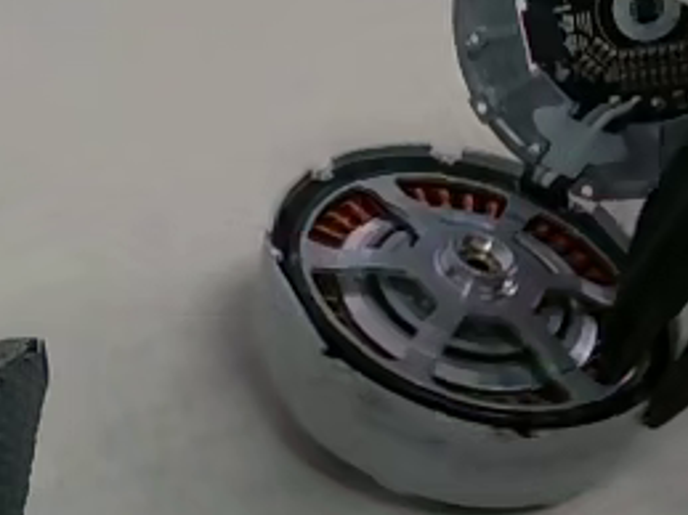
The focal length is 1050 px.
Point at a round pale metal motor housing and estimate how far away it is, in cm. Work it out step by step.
Location: (431, 298)
Edge pixels: (267, 248), (639, 406)
Apparent size = sqrt((639 - 267)^2 + (406 - 248)^2) = 404 px
Physical size ≈ 7.7 cm
Distance = focal length * physical size / apparent size = 1050 * 7.7 / 404 = 20.0 cm
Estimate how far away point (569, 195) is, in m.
0.236
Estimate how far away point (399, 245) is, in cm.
22.0
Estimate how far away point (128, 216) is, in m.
0.271
